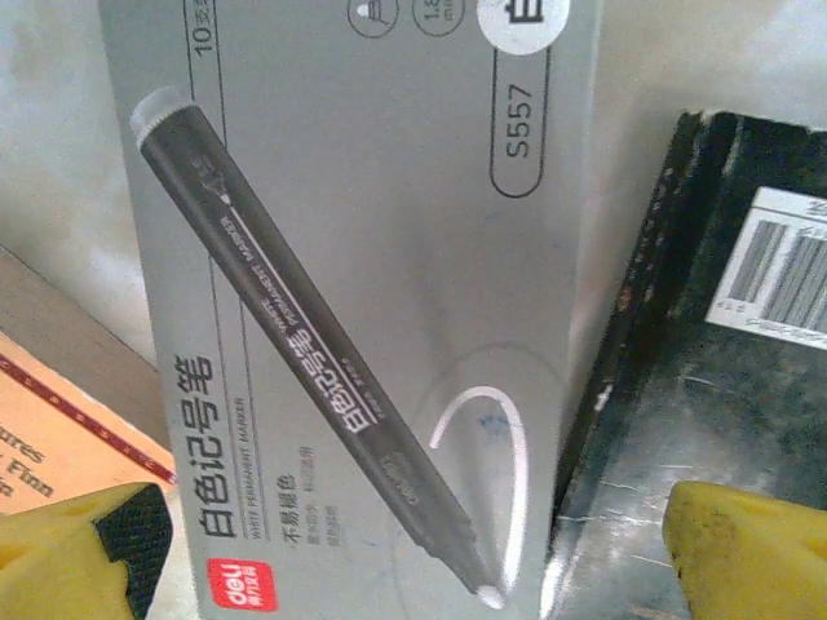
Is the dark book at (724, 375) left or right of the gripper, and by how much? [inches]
2.7 in to the right or so.

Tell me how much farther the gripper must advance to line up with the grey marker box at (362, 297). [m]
It's 0.017 m.

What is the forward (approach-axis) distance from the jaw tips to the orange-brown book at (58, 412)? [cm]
3.5 cm or so.

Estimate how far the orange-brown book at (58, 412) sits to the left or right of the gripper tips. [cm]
That's 9.0 cm to the left.

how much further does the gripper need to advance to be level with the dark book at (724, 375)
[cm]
2.6 cm along the approach axis.

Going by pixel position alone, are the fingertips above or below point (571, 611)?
The fingertips appear above point (571, 611) in the 2D image.

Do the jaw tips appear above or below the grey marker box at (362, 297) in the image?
The jaw tips appear below the grey marker box at (362, 297) in the image.

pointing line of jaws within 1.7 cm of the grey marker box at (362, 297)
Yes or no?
no

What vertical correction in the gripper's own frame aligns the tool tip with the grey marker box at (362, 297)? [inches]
Move 1.4 in up.

